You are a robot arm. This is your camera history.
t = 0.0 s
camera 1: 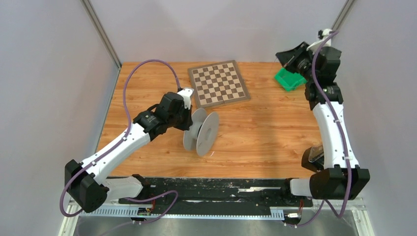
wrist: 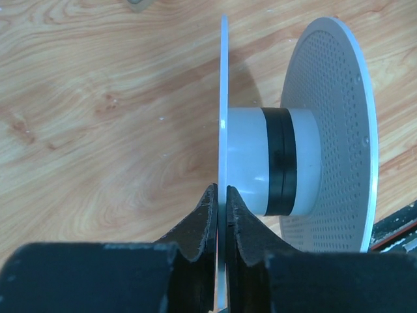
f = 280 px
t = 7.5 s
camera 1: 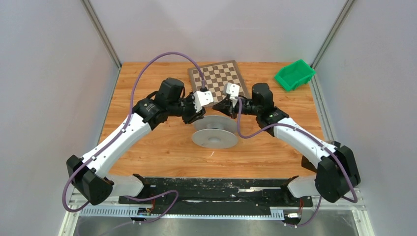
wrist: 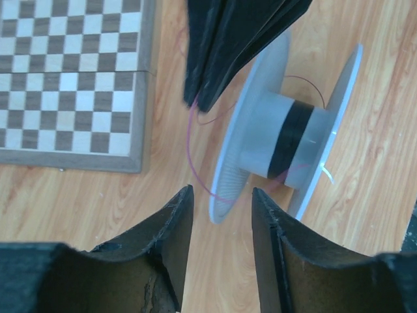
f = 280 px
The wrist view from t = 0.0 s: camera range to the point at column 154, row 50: 30.4 centimeters
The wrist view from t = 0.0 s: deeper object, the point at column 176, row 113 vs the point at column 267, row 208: the point at column 176, row 113
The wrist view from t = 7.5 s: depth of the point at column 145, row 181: 41.7 centimeters
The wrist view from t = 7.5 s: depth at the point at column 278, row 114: 23.1 centimeters
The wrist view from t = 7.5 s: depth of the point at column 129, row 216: 42.0 centimeters
